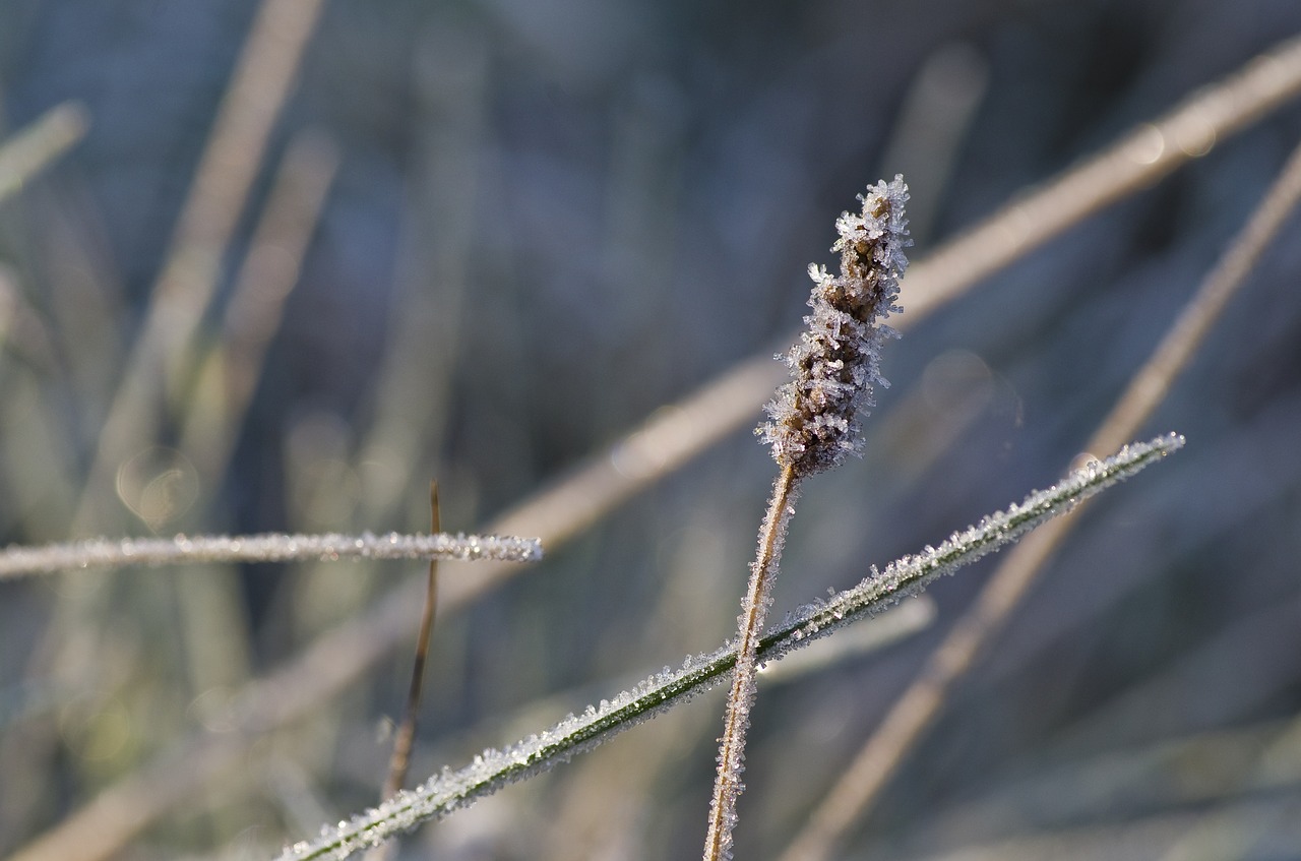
> What's the camera's distance to the plant stem at (419, 664)?
0.124 metres
> Find the distance between the spot at (1295, 77) and the camera.
0.151 metres
> How far away from the viewer does the spot at (879, 231) sit?
0.094 metres
> Which is closest to the camera between the spot at (949, 279) and the spot at (858, 324)?
The spot at (858, 324)
